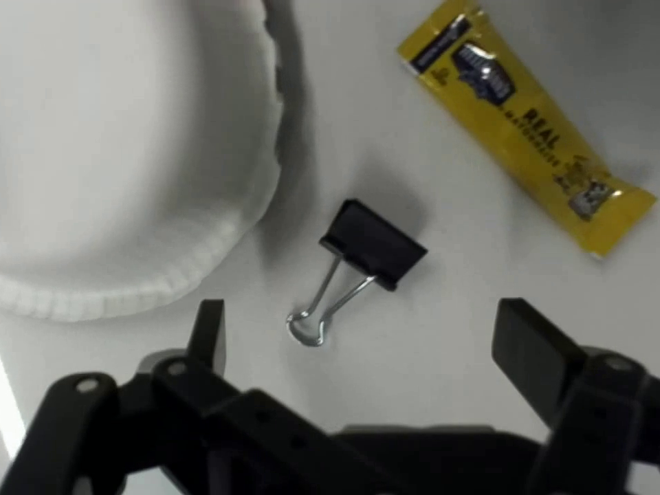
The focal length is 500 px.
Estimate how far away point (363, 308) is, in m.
0.194
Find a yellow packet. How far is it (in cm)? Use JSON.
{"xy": [462, 60], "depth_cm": 17.3}
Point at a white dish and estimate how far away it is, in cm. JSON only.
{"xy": [56, 126], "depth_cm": 13.5}
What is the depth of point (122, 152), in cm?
13.5
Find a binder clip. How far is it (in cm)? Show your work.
Position in the image: (364, 241)
Endpoints: (302, 343), (389, 222)
Size in the image = sqrt((389 - 302)**2 + (343 - 222)**2) = 149 px
Real size ~ 5.8 cm
Distance from the camera = focal length * real size / size in the image = 500 * 5.8 / 149 = 19.5 cm
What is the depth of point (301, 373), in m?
0.198
